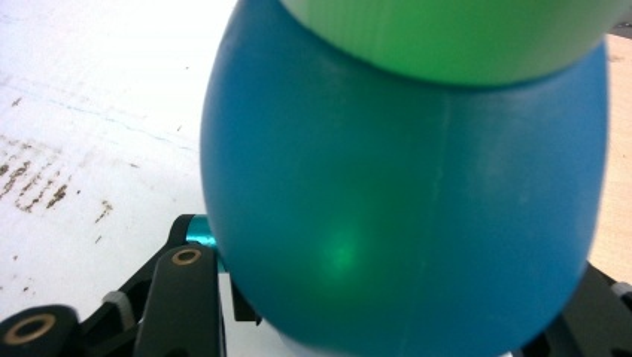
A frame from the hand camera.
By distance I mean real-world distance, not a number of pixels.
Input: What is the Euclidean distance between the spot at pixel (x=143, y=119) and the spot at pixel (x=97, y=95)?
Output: 4.6 centimetres
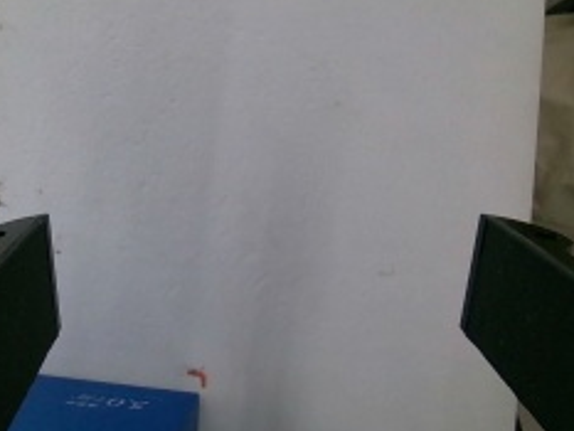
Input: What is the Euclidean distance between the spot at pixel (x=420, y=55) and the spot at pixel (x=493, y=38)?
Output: 3.3 centimetres
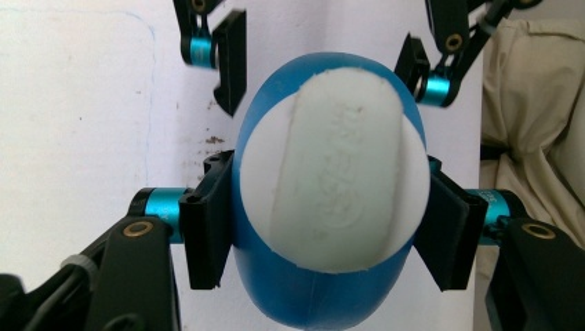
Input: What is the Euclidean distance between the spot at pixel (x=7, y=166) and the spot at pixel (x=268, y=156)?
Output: 33.8 centimetres
